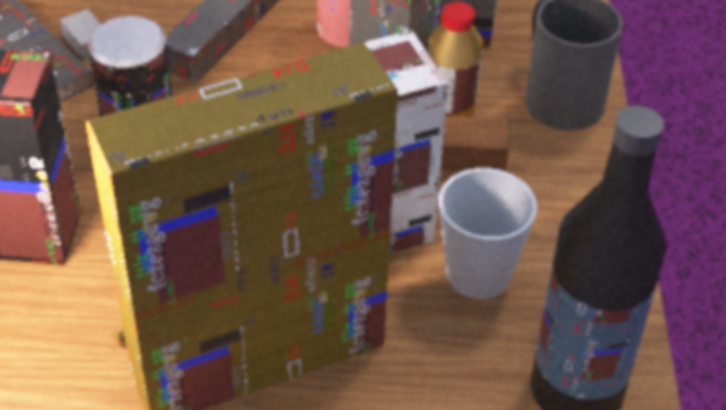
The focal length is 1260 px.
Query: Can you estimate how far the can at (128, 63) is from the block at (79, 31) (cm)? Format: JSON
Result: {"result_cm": 19.0}
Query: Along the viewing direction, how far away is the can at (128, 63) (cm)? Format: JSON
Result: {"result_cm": 116.2}
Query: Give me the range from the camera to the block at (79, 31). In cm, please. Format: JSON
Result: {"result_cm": 132.4}
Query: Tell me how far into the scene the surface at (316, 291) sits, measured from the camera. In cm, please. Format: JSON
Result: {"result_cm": 99.0}
